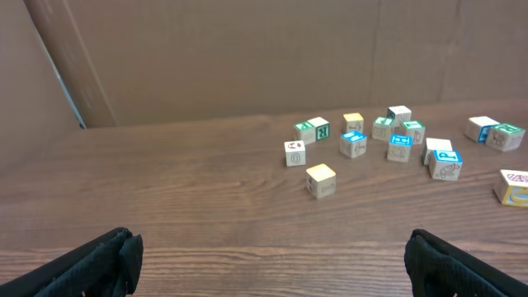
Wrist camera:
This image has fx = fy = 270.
[request] False or true: from the camera, it is false that the ball-marked cube near [446, 163] is left of the cream cube near [319, 173]?
A) false B) true
[reply] B
[request] Viewed from the camera, which direction does the cream cube near [319, 173] move if it trades places with the ball-marked cube near [446, 163]: right or left?
A) left B) right
[reply] B
